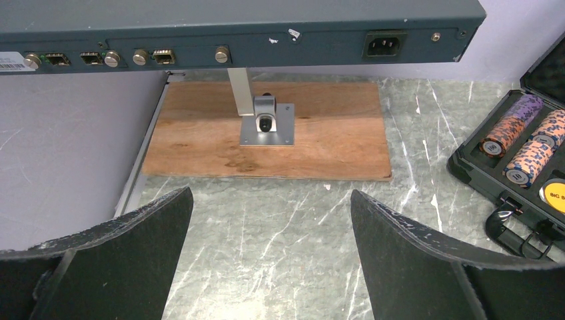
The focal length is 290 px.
### fingertips—the metal bracket at (267,116) distance?
A) 36.1 cm
B) 71.5 cm
C) 18.2 cm
D) 141.4 cm
A

### How far do I shift left or right to line up with the case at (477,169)?
A) right 31.0 cm
B) left 31.0 cm
A

### Looking at the image, is the wooden board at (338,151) situated on the gripper's left or right?
A) right
B) left
A

### How far in the gripper's pointing direction does the case lie beyond the fingertips?
A) 41.2 cm
B) 19.4 cm
C) 87.6 cm
B

### Tell me the along-axis distance from the gripper's tips to the wooden board.
A) 6.0 cm
B) 2.9 cm
C) 26.0 cm
D) 12.5 cm
C

